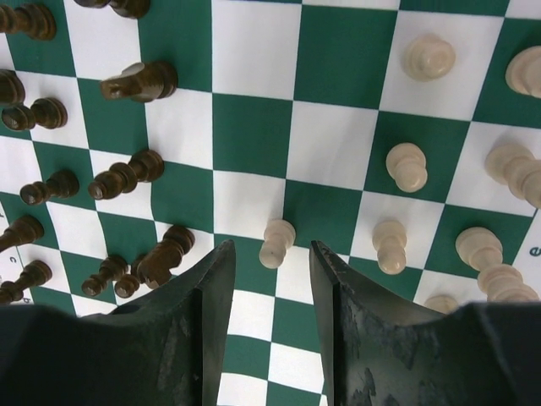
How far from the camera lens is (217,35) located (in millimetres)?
142

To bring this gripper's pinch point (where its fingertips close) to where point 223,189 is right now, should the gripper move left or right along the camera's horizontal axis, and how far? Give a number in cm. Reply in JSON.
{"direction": "left", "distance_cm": 2.4}

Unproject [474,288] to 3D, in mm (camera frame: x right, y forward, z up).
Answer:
(101, 164, -41)

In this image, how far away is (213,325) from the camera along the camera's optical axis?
0.10 m

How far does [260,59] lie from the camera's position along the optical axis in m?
0.14

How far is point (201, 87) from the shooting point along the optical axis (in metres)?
0.15

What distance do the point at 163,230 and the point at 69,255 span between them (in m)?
0.08

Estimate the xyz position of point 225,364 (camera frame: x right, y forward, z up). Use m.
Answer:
(-0.034, 0.229, -0.110)

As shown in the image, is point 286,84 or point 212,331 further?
point 286,84

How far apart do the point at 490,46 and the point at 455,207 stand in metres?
0.07

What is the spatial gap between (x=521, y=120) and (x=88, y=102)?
19.9cm

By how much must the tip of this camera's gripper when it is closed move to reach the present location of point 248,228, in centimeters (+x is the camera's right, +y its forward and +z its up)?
(-1.2, 3.0, 0.7)

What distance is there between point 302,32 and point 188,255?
0.432 feet

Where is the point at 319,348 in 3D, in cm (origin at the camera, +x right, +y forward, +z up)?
(2.8, 20.4, -8.7)

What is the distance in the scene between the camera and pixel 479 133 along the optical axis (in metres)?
0.14

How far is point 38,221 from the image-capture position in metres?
0.21

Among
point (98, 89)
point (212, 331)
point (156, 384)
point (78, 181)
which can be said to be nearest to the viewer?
point (156, 384)

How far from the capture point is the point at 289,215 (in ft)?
0.56

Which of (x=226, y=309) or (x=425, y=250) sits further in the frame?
(x=425, y=250)

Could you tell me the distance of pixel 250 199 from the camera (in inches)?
6.73

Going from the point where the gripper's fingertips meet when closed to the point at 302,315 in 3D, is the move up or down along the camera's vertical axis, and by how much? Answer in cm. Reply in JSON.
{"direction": "down", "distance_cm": 4.5}

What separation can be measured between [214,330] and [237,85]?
0.10 metres

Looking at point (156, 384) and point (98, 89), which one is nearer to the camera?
point (156, 384)

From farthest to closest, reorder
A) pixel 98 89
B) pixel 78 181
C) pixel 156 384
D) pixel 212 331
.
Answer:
pixel 78 181 → pixel 98 89 → pixel 212 331 → pixel 156 384

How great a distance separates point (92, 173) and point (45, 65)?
58 mm

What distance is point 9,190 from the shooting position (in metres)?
0.21

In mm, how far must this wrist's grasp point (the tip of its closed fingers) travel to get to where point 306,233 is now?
30
